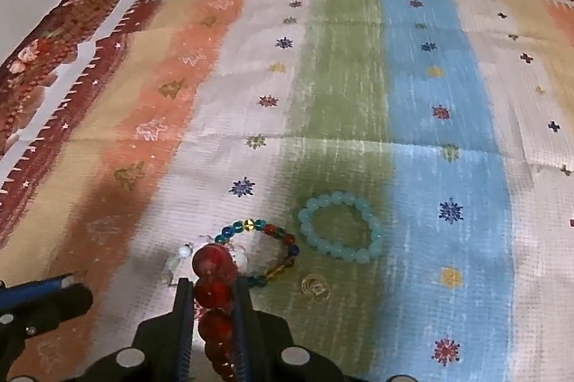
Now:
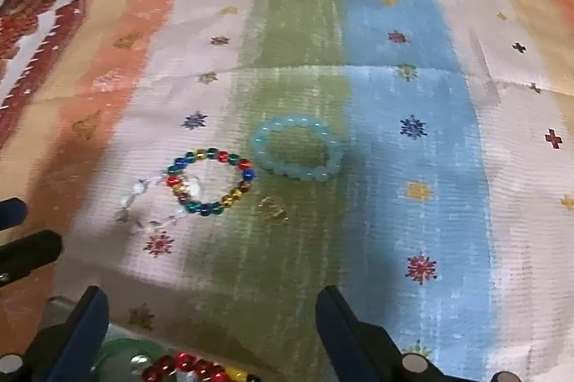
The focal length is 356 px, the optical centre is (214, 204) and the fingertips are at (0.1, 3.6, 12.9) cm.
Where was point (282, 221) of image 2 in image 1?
[323, 299]
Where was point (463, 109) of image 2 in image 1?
[499, 194]
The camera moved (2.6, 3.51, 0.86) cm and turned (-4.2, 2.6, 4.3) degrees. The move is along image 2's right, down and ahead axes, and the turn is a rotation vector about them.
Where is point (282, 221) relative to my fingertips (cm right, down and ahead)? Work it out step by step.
In image 1: (323, 299)
Lens distortion: too large to triangulate
Depth by eye ≈ 25.1 cm
Right of the camera = (x - centre x) × depth / focal length = (282 - 214) × 25.1 / 356 = 4.8 cm
Down from the camera = (y - centre y) × depth / focal length = (221 - 204) × 25.1 / 356 = 1.2 cm
From the fingertips = (right, down, depth) - fingertips = (4.8, 1.2, 25.1) - (0.1, 3.6, 12.9) = (4.7, -2.4, 12.2) cm
If I closed now, would that point be between the fingertips? no
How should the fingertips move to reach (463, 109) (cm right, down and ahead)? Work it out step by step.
In image 1: (499, 194)
Lens distortion: too large to triangulate
Depth by eye ≈ 23.6 cm
Right of the camera ≈ 20.9 cm
Down from the camera ≈ -7.9 cm
From the fingertips = (right, down, depth) - fingertips = (20.9, -7.9, 23.6) - (0.1, 3.6, 12.9) = (20.8, -11.5, 10.7) cm
If I closed now, would that point be between the fingertips? no
